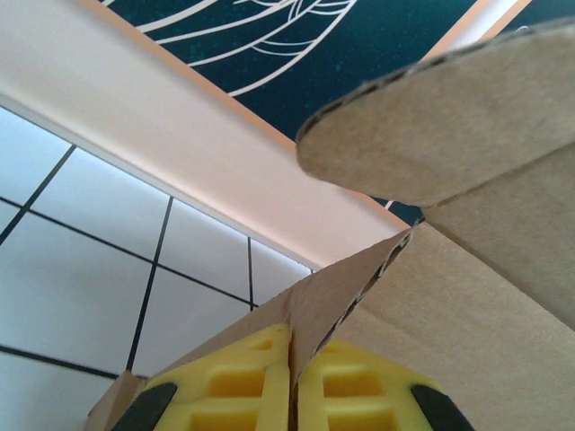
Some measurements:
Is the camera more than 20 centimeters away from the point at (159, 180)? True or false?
true
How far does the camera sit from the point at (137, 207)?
33 centimeters
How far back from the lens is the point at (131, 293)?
26 centimeters
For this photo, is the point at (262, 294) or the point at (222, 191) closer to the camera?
the point at (262, 294)
